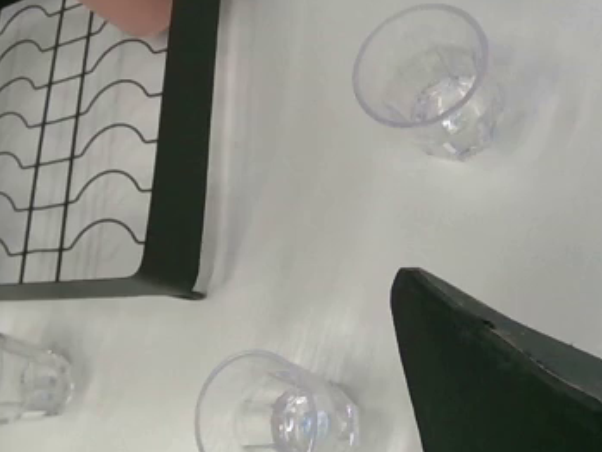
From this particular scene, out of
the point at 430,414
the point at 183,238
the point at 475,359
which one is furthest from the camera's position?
the point at 183,238

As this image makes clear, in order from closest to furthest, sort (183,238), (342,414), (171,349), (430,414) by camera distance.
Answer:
(430,414), (342,414), (183,238), (171,349)

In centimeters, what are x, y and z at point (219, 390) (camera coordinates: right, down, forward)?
(-4.1, 8.2, 33.8)

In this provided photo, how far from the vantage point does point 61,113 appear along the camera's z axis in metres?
0.505

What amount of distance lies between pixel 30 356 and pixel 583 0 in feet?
1.279

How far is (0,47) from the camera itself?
0.571 meters

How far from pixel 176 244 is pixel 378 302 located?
118mm

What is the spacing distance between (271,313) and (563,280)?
157 millimetres

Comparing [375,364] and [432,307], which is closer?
[432,307]

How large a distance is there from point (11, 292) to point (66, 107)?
15.3 cm

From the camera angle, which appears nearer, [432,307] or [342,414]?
[432,307]

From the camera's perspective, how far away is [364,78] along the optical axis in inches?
13.50

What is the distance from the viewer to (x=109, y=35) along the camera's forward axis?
504mm

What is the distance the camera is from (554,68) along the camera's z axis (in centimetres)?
36.7

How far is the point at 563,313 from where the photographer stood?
1.101 feet

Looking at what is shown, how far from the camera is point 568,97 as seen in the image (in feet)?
1.183

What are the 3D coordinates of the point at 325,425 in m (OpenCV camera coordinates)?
(0.010, 0.090, 0.315)

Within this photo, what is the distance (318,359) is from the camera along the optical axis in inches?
15.12

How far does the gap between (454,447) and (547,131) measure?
272 mm

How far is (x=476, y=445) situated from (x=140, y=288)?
0.999 ft

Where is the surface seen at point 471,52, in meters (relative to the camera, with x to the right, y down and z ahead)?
(0.083, -0.086, 0.344)

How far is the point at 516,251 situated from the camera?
352mm

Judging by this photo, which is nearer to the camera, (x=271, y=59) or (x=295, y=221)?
(x=295, y=221)
